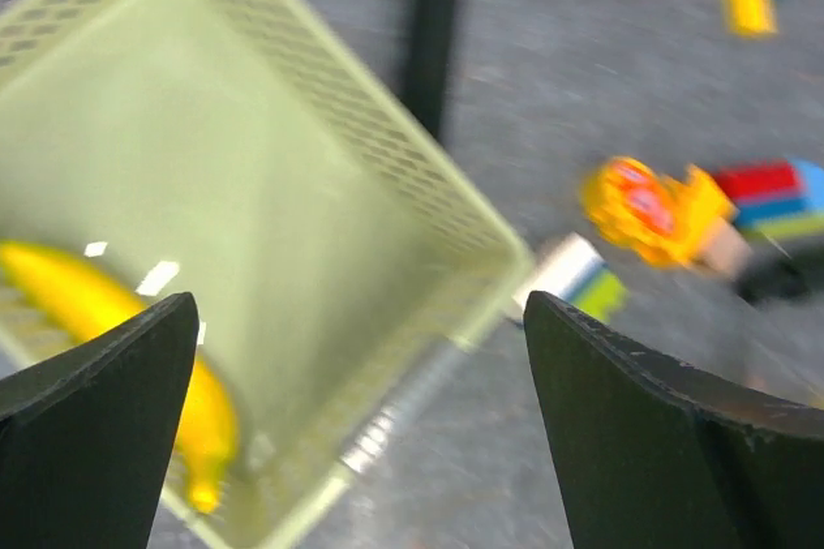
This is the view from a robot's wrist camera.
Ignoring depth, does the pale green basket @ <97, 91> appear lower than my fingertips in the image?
No.
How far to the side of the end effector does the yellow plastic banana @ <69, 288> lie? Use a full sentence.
Compared with the fingertips, the yellow plastic banana @ <69, 288> sits off to the side by 5.8 inches to the left.
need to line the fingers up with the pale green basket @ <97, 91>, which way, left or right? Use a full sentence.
Relative to the gripper, the pale green basket @ <97, 91> is on the left.
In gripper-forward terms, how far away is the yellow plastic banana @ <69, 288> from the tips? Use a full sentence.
In the pointing direction, the distance still to close between the jaws and the yellow plastic banana @ <69, 288> is 3.1 inches.
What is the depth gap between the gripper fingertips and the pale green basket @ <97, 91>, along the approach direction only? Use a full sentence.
Along the gripper's pointing direction, the pale green basket @ <97, 91> lies ahead of the fingertips by 7.9 inches.
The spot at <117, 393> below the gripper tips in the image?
Yes.
